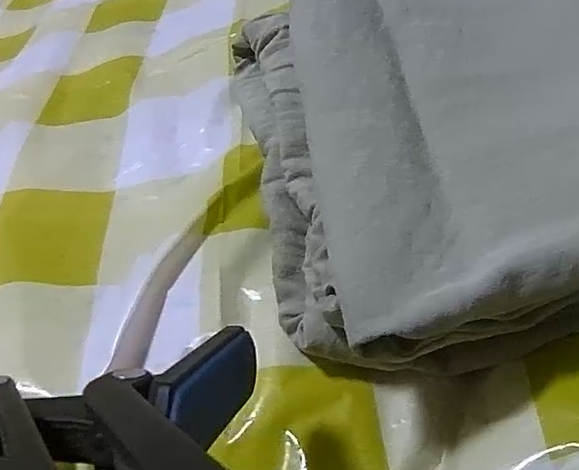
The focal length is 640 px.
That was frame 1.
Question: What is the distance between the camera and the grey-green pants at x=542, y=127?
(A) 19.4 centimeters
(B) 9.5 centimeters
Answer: A

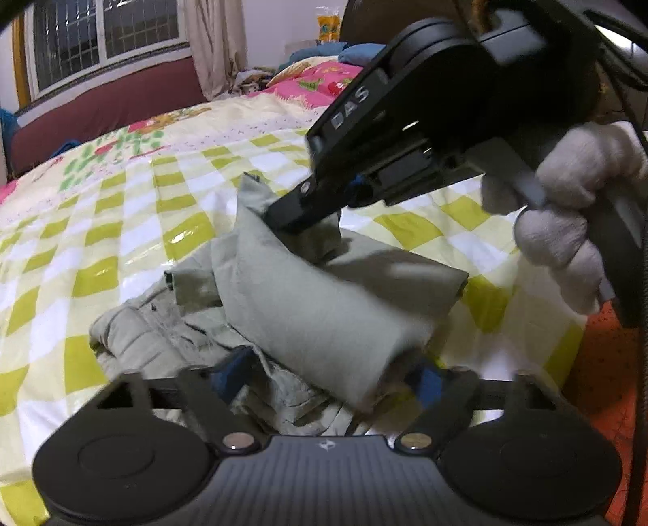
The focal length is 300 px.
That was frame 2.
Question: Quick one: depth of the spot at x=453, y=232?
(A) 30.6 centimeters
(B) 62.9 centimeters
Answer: A

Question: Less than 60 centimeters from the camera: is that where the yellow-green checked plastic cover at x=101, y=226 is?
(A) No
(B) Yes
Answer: B

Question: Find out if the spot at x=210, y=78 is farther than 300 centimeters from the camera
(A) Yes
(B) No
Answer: B

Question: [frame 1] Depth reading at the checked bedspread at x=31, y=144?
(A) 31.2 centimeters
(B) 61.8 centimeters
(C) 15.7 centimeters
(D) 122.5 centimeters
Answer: A

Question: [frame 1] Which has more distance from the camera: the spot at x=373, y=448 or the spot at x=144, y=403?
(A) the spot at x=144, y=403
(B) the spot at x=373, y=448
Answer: B

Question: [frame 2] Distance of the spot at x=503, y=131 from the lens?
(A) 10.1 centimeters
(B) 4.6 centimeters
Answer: A

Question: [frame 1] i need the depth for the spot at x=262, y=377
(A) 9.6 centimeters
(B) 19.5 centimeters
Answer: B

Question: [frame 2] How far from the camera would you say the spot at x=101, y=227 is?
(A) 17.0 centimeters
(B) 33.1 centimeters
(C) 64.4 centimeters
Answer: B

